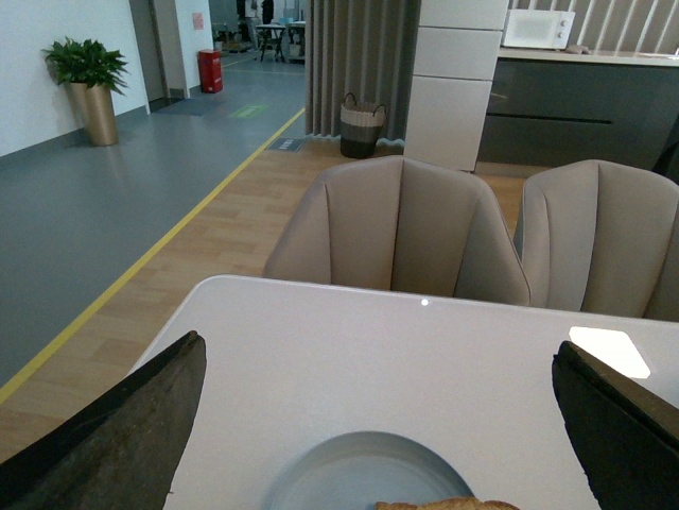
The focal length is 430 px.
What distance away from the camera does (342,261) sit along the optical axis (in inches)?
33.30

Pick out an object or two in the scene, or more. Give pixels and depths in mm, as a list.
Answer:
- plate [340, 474]: 440 mm

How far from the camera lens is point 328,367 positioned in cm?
58.8

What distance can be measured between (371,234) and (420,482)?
498 mm

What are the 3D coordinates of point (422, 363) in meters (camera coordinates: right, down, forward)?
(0.118, 0.145, 0.599)

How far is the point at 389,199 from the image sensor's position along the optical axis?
0.84 meters

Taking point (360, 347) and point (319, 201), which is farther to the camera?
point (319, 201)

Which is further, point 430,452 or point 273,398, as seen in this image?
point 273,398

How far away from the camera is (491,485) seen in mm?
428

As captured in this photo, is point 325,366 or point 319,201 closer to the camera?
point 325,366

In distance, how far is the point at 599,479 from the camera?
0.271ft

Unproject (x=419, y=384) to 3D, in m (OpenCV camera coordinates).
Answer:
(0.107, 0.163, 0.562)

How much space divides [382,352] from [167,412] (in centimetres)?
55.5

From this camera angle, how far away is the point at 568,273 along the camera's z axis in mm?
864

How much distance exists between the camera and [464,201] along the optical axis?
2.634ft

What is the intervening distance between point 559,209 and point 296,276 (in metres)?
0.53

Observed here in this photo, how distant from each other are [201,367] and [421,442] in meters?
0.44

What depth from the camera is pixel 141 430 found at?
0.239 feet
